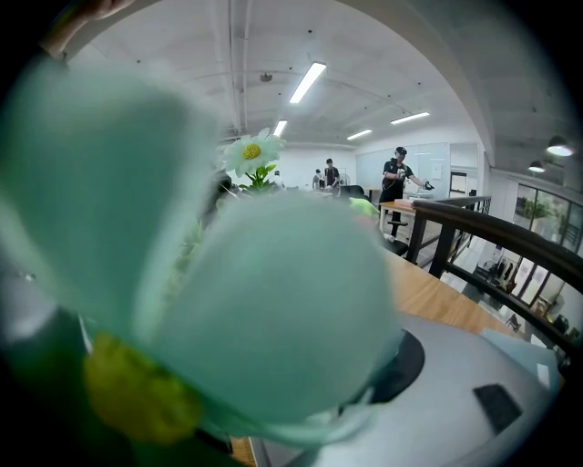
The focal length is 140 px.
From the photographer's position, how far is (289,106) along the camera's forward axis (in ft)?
10.616

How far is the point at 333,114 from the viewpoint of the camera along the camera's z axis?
367.7 centimetres
